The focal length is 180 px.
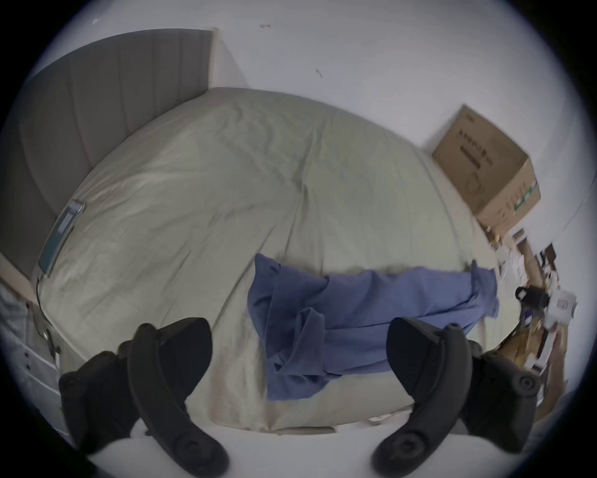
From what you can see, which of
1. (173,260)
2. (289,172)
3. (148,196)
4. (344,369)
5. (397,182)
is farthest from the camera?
(397,182)

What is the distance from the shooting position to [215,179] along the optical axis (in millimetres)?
267

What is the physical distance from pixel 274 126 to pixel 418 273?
1.626 feet

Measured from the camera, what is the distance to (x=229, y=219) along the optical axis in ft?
0.768

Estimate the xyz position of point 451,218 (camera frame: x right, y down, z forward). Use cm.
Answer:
(52.8, -7.5, 45.8)

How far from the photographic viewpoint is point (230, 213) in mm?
239

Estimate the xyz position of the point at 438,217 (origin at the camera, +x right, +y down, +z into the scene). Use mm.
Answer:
(413, -65, 416)

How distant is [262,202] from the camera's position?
10.44 inches

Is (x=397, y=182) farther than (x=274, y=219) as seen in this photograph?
Yes

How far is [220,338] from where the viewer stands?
0.155m

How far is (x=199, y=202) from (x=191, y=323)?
0.217 metres

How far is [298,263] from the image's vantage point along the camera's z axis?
0.227 meters

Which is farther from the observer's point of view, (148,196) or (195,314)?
(148,196)

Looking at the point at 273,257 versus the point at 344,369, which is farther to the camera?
the point at 273,257

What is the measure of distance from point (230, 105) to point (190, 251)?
595 mm

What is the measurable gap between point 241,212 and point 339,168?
0.255 meters

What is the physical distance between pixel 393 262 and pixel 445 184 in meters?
0.744

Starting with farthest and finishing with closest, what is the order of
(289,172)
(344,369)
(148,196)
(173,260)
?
(289,172) → (148,196) → (173,260) → (344,369)

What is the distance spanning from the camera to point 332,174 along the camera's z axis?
35.7 cm

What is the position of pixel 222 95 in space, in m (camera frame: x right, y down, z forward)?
(-0.340, -0.646, 0.569)

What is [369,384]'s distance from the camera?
0.150 metres

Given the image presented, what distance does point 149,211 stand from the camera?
20.2 cm

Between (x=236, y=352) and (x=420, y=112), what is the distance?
133.8 cm
